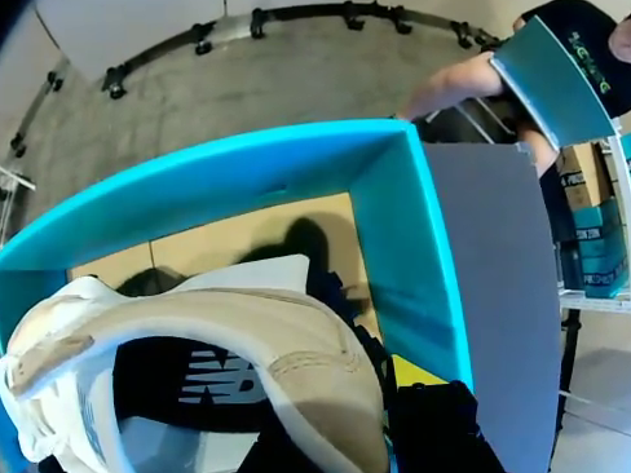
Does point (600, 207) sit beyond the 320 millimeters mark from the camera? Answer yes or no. yes
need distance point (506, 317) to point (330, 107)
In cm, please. ~111 centimeters
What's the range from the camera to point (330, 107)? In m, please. ~1.13 meters
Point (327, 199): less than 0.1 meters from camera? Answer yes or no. no
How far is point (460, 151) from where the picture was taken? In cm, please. ~30 centimeters
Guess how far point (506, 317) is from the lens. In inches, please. ~11 inches
